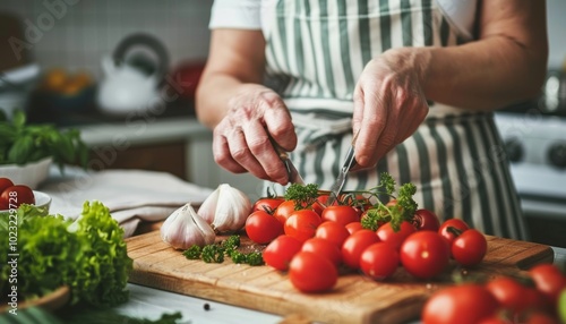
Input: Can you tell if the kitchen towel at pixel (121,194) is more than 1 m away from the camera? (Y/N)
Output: Y
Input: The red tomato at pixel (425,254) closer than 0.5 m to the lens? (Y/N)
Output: N
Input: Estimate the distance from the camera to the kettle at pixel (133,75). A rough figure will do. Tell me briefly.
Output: Estimated at 3.1 m.
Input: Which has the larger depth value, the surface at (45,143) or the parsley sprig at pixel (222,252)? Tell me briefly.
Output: The surface at (45,143) is the more distant one.
